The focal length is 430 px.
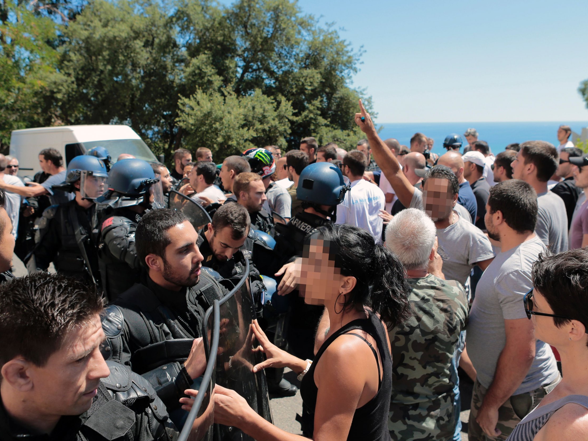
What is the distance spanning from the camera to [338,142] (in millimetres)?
17574

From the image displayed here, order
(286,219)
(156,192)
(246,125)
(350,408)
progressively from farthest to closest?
1. (246,125)
2. (286,219)
3. (156,192)
4. (350,408)

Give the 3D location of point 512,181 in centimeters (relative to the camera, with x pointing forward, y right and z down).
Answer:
(275, 139, -25)

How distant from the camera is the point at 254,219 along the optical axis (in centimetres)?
443

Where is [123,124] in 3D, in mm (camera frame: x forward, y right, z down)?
(19001, -7553, -4268)

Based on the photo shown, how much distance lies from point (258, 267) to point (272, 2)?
16872 mm

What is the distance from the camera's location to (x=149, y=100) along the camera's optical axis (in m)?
18.6

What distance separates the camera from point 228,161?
16.9 ft

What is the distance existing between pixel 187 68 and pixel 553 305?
18.2 m

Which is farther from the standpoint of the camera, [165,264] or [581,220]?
[581,220]

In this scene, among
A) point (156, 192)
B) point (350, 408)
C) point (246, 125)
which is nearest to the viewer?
point (350, 408)

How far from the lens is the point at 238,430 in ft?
4.90

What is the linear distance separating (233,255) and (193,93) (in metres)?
16.0

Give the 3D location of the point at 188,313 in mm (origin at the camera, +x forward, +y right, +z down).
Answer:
(2346, -577, 506)

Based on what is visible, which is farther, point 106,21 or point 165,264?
point 106,21

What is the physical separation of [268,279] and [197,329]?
1174mm

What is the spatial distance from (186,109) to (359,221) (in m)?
13.4

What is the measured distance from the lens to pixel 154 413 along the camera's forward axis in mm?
1520

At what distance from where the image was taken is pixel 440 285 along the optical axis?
2.28 meters

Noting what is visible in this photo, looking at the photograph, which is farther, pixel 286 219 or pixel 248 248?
pixel 286 219

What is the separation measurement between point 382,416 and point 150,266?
143 centimetres

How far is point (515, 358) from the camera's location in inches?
90.3

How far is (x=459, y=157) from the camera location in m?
4.89
